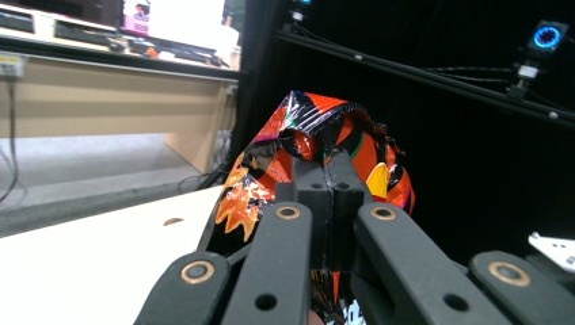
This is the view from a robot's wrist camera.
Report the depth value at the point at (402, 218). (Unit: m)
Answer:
0.072
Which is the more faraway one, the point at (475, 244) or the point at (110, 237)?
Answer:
point at (475, 244)
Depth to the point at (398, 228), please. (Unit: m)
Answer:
0.069
